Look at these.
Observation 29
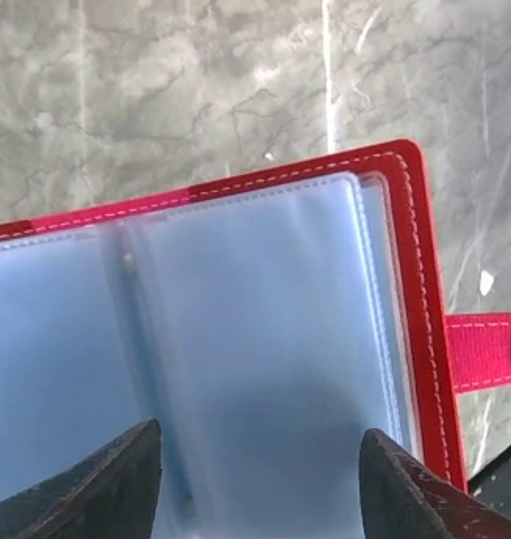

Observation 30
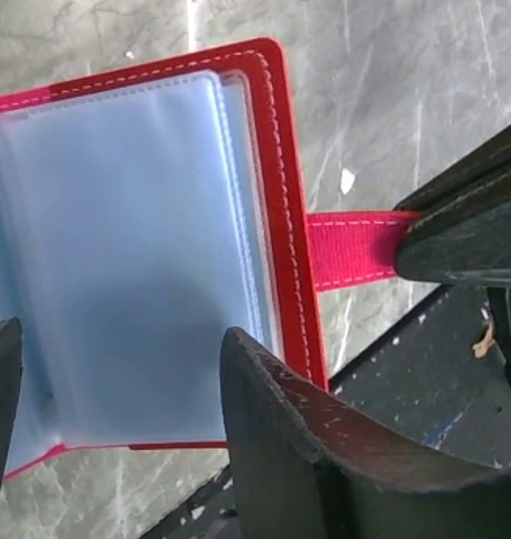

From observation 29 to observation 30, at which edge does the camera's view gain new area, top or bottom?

Bottom

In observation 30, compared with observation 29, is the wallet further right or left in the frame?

Left

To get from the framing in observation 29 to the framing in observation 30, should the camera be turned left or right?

Right

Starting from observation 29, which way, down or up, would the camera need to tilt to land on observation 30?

Down

